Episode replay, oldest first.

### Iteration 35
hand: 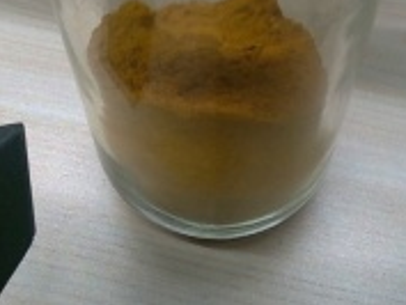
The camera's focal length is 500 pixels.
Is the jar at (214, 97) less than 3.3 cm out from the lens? No.
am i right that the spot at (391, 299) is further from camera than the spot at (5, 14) No.
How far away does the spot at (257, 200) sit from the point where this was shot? 10.6 cm.

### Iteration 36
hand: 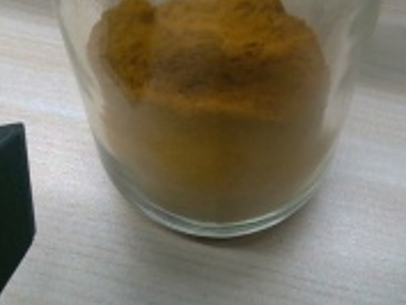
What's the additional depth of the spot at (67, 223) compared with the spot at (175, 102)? 5.1 cm.
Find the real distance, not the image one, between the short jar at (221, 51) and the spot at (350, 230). 7.6 cm.
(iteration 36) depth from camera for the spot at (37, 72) 15.9 cm.
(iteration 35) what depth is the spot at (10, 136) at 8.0 cm.
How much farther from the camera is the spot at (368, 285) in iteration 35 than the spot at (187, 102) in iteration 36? 4.2 cm.
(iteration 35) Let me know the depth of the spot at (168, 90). 7.7 cm.
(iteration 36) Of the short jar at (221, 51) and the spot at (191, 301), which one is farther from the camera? The spot at (191, 301).
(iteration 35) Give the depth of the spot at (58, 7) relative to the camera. 7.8 cm.
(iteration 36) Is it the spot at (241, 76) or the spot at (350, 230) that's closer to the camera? The spot at (241, 76).
